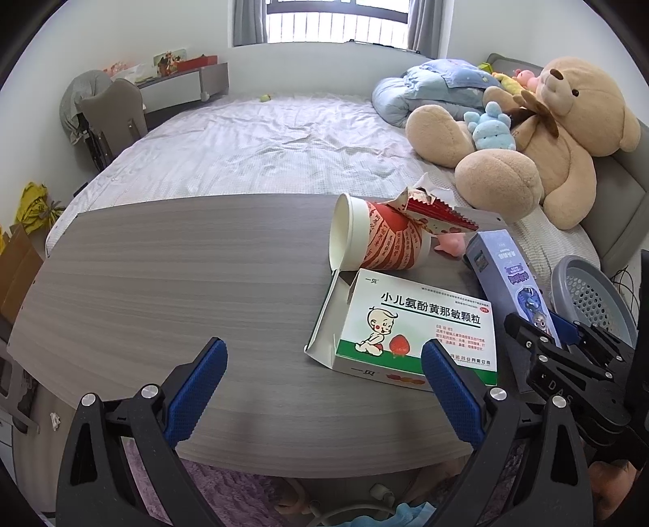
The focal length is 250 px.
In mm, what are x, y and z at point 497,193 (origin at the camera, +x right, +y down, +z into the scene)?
(353, -160, 403)

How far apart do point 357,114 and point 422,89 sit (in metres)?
0.329

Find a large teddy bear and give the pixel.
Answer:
(548, 134)

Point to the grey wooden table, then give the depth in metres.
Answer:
[162, 284], 0.214 metres

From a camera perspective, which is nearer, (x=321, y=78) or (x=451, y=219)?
(x=451, y=219)

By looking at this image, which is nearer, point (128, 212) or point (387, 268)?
point (387, 268)

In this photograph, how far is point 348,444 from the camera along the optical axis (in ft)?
0.454

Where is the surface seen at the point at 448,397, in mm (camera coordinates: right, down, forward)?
(49, 50, 81)

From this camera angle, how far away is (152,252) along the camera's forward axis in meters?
0.242

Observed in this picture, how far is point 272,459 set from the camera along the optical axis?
128mm

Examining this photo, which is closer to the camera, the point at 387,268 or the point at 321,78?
the point at 387,268

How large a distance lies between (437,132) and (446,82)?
0.486 m

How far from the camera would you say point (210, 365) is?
0.304 feet

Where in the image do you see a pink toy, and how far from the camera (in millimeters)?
(448, 245), 246 millimeters

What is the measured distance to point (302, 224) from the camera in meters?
0.278

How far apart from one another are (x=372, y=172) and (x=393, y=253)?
0.453 m

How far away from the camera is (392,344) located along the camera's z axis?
158 millimetres

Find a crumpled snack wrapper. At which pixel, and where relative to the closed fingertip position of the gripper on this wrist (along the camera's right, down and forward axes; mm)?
[430, 211], offset (66, -72, 12)

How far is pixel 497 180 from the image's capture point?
389 millimetres

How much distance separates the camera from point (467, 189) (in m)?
0.478

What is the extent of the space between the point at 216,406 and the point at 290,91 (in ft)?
5.811
